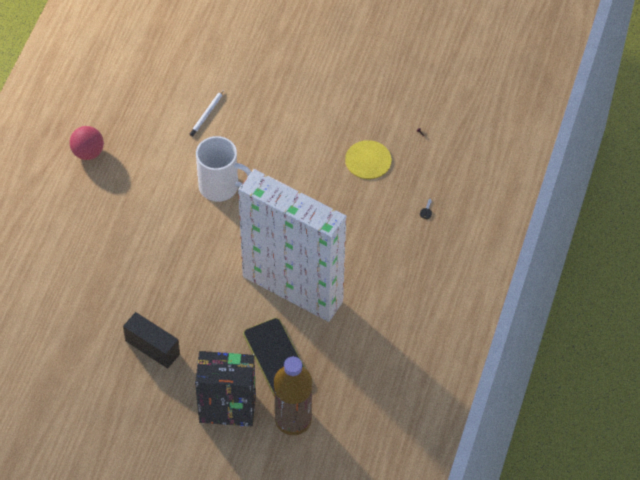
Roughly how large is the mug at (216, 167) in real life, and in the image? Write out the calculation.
Physical size ≈ 11.7 cm
Edge pixels: (201, 143), (233, 193)
Size in pixels = √((233 − 201)² + (193 − 143)²) = 59 px
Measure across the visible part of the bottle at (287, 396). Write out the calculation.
Physical size ≈ 6.4 cm
Edge pixels: (274, 396), (311, 396)
Size in pixels = 311 − 274 = 37 px
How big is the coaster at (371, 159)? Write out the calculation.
Physical size ≈ 8.8 cm
Edge pixels: (345, 159), (390, 159)
Size in pixels = 390 − 345 = 45 px
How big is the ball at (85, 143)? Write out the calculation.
Physical size ≈ 6.5 cm
Edge pixels: (69, 143), (103, 143)
Size in pixels = 103 − 69 = 34 px
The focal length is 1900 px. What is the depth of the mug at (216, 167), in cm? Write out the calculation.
Distance = focal length × physical size / size in pixels = 1900 × 11.7 / 59 = 376.8 cm
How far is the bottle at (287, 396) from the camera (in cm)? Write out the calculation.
Distance = focal length × physical size / size in pixels = 1900 × 6.4 / 37 = 328.6 cm
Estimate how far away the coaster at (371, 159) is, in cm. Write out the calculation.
Distance = focal length × physical size / size in pixels = 1900 × 8.8 / 45 = 371.6 cm
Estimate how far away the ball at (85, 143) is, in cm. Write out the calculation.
Distance = focal length × physical size / size in pixels = 1900 × 6.5 / 34 = 363.2 cm
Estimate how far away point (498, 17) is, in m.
3.906
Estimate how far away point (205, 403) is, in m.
3.337
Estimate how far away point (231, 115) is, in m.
3.767
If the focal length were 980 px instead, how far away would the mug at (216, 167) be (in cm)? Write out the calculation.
Distance = focal length × physical size / size in pixels = 980 × 11.7 / 59 = 194.3 cm
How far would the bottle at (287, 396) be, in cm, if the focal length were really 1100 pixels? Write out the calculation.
Distance = focal length × physical size / size in pixels = 1100 × 6.4 / 37 = 190.3 cm
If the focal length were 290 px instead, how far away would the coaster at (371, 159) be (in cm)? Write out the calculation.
Distance = focal length × physical size / size in pixels = 290 × 8.8 / 45 = 56.7 cm
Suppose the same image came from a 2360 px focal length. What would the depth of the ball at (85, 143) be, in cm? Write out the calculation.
Distance = focal length × physical size / size in pixels = 2360 × 6.5 / 34 = 451.2 cm
